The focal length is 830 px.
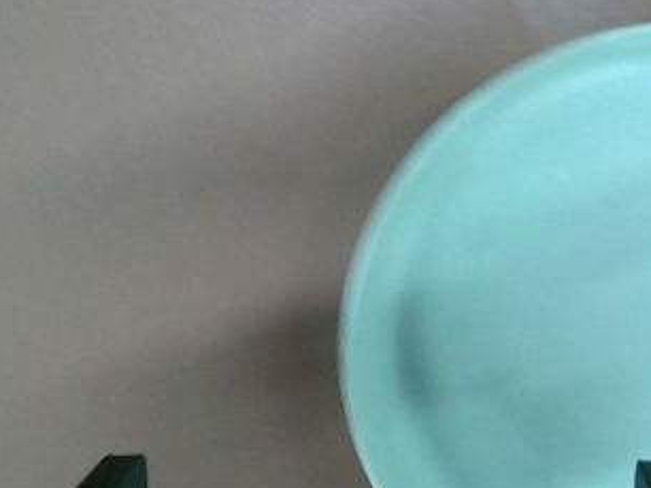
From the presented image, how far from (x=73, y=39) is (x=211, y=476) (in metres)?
0.13

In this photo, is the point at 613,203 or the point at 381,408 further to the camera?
the point at 381,408

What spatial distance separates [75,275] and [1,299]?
0.91 inches

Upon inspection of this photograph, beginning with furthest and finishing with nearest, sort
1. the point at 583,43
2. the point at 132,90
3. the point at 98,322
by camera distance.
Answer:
1. the point at 98,322
2. the point at 132,90
3. the point at 583,43

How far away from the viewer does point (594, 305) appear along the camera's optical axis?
0.760ft

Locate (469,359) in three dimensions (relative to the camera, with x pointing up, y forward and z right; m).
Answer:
(-0.033, 0.240, 0.042)

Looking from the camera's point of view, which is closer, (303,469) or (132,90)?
(132,90)

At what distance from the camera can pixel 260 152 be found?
0.23 meters

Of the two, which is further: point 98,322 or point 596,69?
point 98,322

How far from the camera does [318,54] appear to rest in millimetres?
224

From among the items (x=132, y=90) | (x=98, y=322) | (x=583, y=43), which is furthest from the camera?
(x=98, y=322)

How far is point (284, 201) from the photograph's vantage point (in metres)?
0.24

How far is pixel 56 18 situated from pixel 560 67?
0.449 ft

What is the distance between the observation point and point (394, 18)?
0.717 ft

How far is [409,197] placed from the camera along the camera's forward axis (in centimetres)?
22.7

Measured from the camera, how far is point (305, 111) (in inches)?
9.00

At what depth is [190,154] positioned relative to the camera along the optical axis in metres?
0.24

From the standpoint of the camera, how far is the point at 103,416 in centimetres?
26.2

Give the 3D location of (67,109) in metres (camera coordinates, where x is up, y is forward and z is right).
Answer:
(0.037, 0.237, -0.070)

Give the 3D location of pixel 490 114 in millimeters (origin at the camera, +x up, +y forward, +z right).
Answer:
(35, 219, 45)

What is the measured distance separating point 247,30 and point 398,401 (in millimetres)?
113

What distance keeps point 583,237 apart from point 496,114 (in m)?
0.04

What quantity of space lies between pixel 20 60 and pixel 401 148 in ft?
0.35
